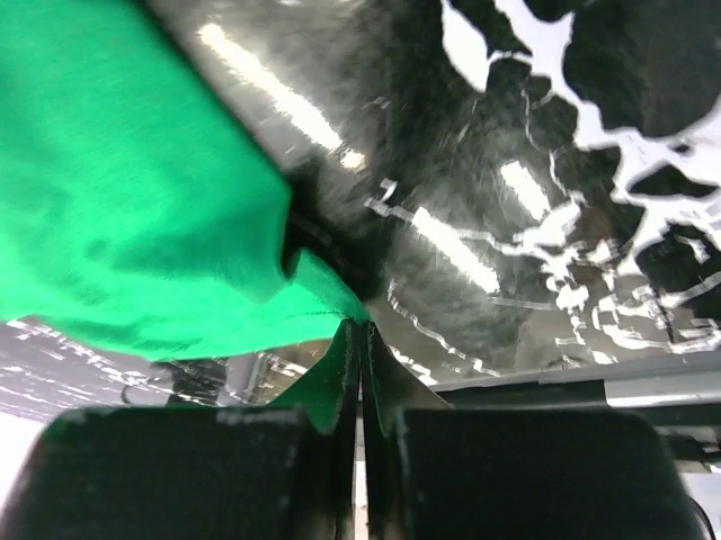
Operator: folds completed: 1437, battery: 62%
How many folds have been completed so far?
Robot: 1437 folds have been completed.
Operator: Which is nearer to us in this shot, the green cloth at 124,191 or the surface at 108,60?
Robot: The surface at 108,60 is closer.
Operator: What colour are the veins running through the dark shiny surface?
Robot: White
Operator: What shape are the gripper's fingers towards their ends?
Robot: They taper to a narrow point.
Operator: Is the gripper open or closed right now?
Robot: The gripper looks closed, with its finger tips nearly together.
